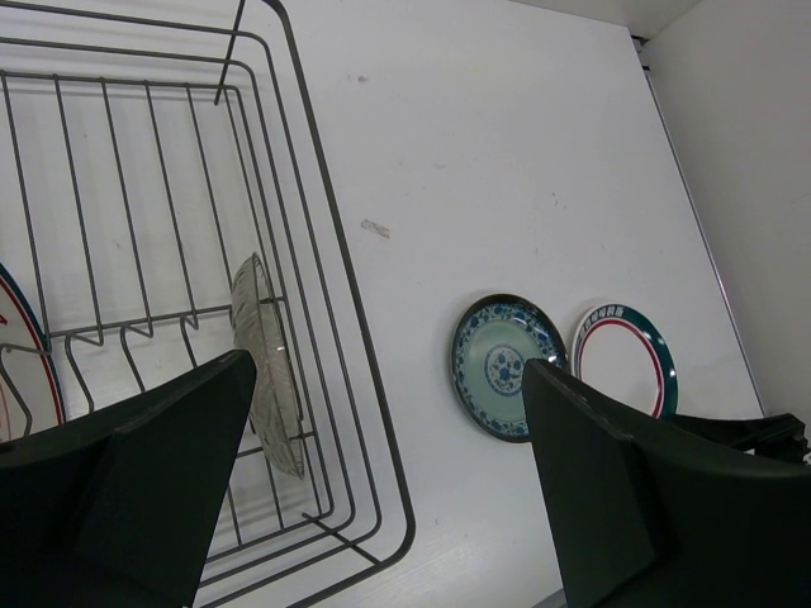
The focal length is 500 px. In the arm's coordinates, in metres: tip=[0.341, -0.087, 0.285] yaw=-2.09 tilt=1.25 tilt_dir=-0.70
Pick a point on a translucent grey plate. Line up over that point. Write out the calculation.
Translucent grey plate: pixel (257, 326)
Where the gripper would land: (269, 412)
Error right in the image ~ -0.012 m
Error up in the image ~ 0.046 m
Image right, in the arm's axes = (cos(yaw), sin(yaw)) = (cos(-2.09), sin(-2.09)) = (-0.496, -0.868)
Image up, in the arm's axes = (-sin(yaw), cos(yaw)) = (0.868, -0.496)
Move = error right * image right + error up * image up = -0.012 * (-0.496, -0.868) + 0.046 * (0.868, -0.496) = (0.046, -0.012) m
Goal = tip + move = (0.341, -0.087) + (0.046, -0.012) = (0.387, -0.099) m
Length of the move = sqrt(0.046**2 + (-0.012)**2) = 0.048 m
Lined up already (within 0.02 m)? 0.048 >= 0.02, so no
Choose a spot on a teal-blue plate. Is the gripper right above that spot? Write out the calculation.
Teal-blue plate: pixel (502, 332)
Where the gripper would land: (269, 412)
Error right in the image ~ 0.259 m
Error up in the image ~ 0.110 m
Image right, in the arm's axes = (cos(yaw), sin(yaw)) = (cos(-2.09), sin(-2.09)) = (-0.496, -0.868)
Image up, in the arm's axes = (-sin(yaw), cos(yaw)) = (0.868, -0.496)
Move = error right * image right + error up * image up = 0.259 * (-0.496, -0.868) + 0.110 * (0.868, -0.496) = (-0.033, -0.279) m
Goal = tip + move = (0.341, -0.087) + (-0.033, -0.279) = (0.308, -0.366) m
Length of the move = sqrt((-0.033)**2 + (-0.279)**2) = 0.281 m
Lined up (within 0.02 m)? 0.281 >= 0.02, so no
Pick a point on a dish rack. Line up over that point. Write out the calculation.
Dish rack: pixel (161, 151)
Where the gripper would land: (269, 412)
Error right in the image ~ -0.082 m
Error up in the image ~ 0.216 m
Image right, in the arm's axes = (cos(yaw), sin(yaw)) = (cos(-2.09), sin(-2.09)) = (-0.496, -0.868)
Image up, in the arm's axes = (-sin(yaw), cos(yaw)) = (0.868, -0.496)
Move = error right * image right + error up * image up = -0.082 * (-0.496, -0.868) + 0.216 * (0.868, -0.496) = (0.228, -0.036) m
Goal = tip + move = (0.341, -0.087) + (0.228, -0.036) = (0.569, -0.123) m
Length of the move = sqrt(0.228**2 + (-0.036)**2) = 0.231 m
Lined up already (within 0.02 m)? 0.231 >= 0.02, so no
